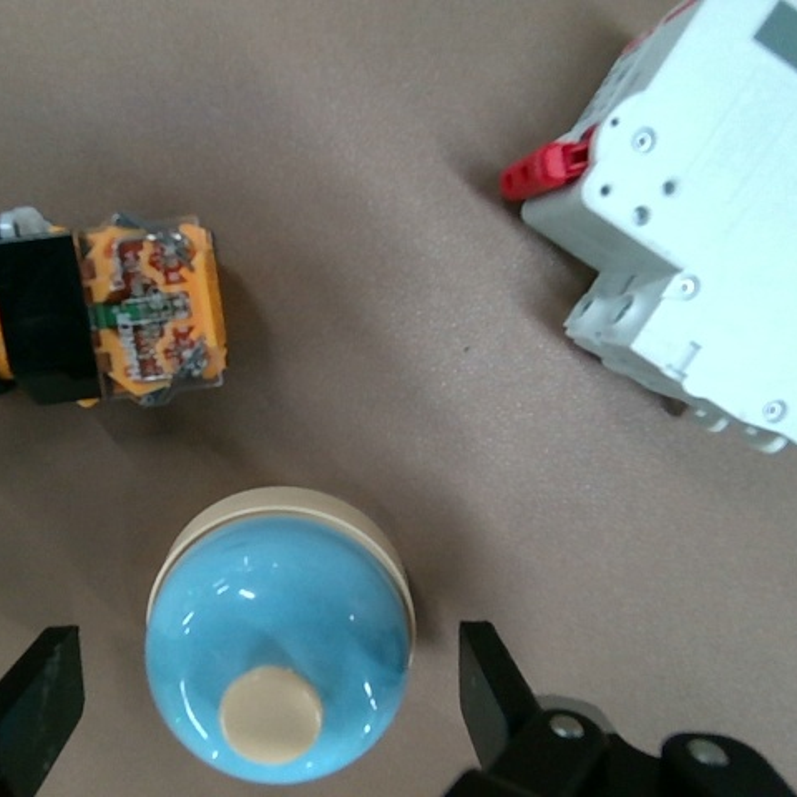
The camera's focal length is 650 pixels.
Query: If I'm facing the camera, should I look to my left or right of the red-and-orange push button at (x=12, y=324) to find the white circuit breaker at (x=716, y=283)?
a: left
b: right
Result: a
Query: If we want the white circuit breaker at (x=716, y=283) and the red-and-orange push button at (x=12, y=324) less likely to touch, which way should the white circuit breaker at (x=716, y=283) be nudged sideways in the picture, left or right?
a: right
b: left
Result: a
